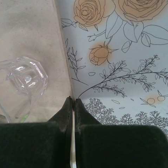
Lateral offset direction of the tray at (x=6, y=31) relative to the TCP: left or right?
I'm going with left.
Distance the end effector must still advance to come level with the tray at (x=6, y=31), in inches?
Estimated 2.2 inches.
